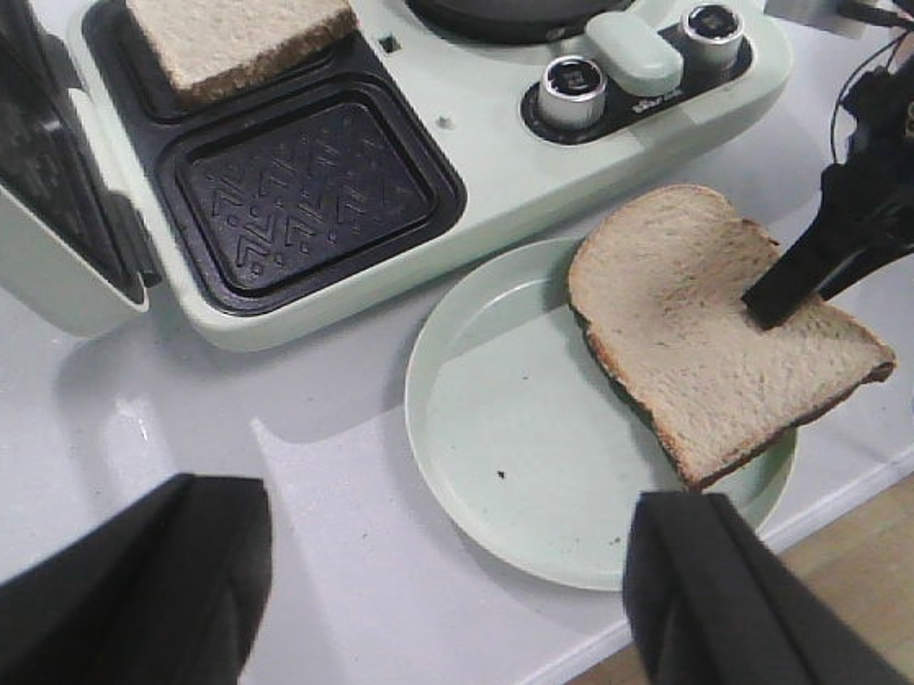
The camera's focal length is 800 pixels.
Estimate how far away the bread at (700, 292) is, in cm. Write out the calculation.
Actual size ≈ 13.4 cm
Opposite edges: (636, 200), (794, 426)
Apparent size = √((794 - 636)² + (426 - 200)²) = 276 px
Depth = focal length · actual size / apparent size = 800 · 13.4 / 276 = 38.8 cm
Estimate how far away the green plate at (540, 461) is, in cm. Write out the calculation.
Actual size ≈ 16.7 cm
Opposite edges: (466, 277), (597, 589)
Apparent size = √((597 - 466)² + (589 - 277)²) = 338 px
Depth = focal length · actual size / apparent size = 800 · 16.7 / 338 = 39.5 cm
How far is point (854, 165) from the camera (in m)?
0.311
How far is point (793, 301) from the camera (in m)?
0.360
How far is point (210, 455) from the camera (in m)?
0.398
